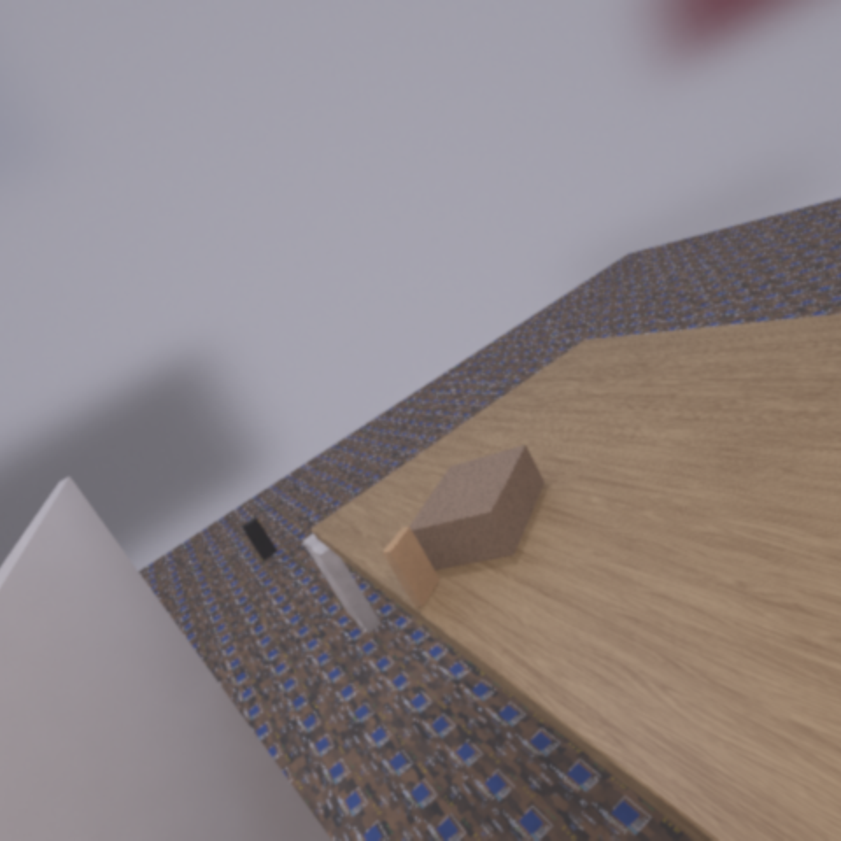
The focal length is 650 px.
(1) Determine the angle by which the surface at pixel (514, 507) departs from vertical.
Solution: Roughly 0 degrees.
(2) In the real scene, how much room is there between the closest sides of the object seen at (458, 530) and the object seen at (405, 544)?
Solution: Roughly 2.6 centimeters.
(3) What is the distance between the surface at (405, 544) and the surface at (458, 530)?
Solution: Roughly 7.9 centimeters.
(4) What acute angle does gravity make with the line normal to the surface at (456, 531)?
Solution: Roughly 90 degrees.
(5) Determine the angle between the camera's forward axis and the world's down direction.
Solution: Roughly 75 degrees.
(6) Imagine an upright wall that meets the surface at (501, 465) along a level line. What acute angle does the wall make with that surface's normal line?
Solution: Roughly 1 degree.
